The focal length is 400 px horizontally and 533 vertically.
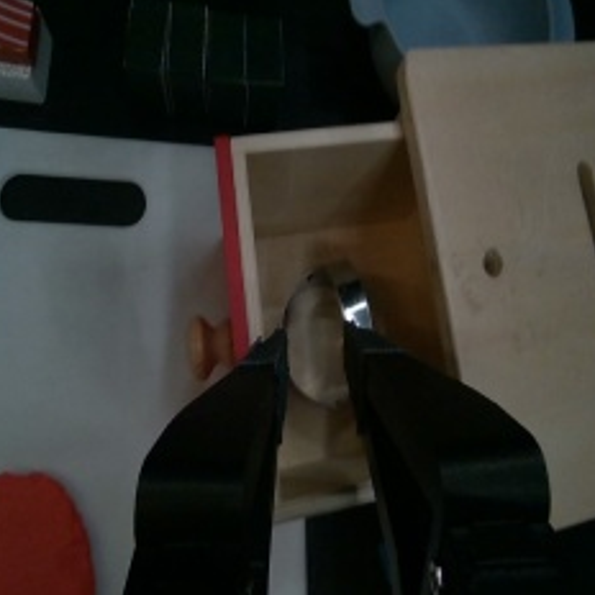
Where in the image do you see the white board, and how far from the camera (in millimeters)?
(96, 291), 226 millimeters

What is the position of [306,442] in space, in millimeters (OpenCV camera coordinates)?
(5, 61, 227)

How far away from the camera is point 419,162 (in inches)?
6.37

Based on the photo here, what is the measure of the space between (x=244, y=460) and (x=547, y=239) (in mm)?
149

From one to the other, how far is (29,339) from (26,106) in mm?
107

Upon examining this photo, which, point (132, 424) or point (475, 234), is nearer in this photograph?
point (475, 234)

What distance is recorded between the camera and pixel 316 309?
0.664ft

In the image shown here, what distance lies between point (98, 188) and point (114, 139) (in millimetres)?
25

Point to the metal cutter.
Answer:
(337, 301)

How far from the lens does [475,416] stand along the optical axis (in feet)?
0.266

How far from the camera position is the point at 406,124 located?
0.551ft

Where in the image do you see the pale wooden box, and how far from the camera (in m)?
(516, 229), 0.161 m

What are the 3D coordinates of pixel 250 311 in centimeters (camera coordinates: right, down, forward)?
(-1.8, 0.4, 15.1)

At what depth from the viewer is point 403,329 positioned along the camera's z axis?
0.816 ft

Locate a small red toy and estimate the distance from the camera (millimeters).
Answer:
(3, 44), 213 millimeters

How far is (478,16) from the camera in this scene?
0.975 feet

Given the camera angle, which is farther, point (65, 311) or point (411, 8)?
point (411, 8)

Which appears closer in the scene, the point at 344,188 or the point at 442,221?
the point at 442,221

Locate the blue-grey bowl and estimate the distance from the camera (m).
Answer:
[468,3], 0.299 m

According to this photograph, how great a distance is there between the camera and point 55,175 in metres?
0.233

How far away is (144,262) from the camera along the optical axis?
0.233 metres

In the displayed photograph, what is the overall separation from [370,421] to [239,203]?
80 millimetres
